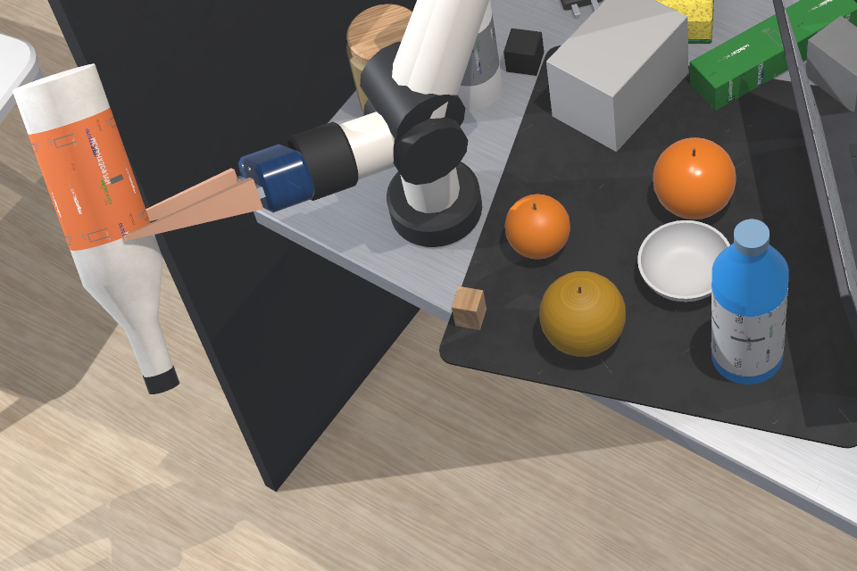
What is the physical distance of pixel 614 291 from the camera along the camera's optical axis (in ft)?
5.445

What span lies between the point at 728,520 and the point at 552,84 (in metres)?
0.891

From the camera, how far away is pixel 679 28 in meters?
1.796

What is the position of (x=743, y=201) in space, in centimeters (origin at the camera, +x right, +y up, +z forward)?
(31.3, 8.4, 177.2)

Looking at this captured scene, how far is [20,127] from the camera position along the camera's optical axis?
3035 mm

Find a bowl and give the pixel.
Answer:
[680, 260]

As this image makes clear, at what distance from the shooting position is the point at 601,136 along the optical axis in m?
1.823

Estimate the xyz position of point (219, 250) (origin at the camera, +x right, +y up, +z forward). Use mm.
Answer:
(-254, 43, 2161)

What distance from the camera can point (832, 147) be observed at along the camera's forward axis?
177.9cm

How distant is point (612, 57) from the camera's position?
1778 millimetres

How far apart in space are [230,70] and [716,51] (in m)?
0.551

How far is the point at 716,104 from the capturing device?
183.0cm

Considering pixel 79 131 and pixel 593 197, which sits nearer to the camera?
pixel 79 131

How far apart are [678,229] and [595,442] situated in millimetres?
868

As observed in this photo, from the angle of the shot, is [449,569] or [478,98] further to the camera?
[449,569]

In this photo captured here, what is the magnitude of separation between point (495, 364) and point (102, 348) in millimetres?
1201

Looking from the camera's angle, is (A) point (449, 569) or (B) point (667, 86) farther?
(A) point (449, 569)

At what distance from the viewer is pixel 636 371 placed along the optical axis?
5.513 feet

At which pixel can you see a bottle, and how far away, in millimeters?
(99, 208), 1568 millimeters
